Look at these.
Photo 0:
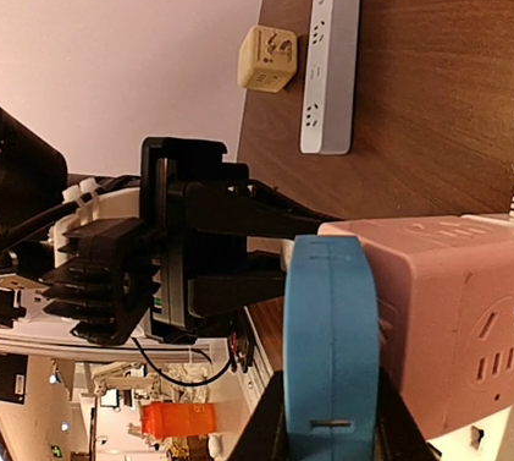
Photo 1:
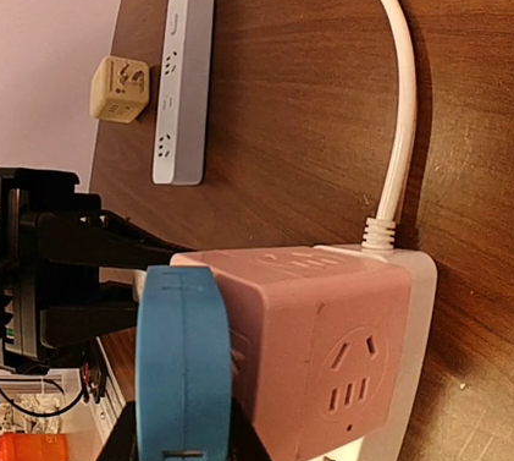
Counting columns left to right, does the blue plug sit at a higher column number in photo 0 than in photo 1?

yes

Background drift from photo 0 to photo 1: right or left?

left

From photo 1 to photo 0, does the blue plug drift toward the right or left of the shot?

right

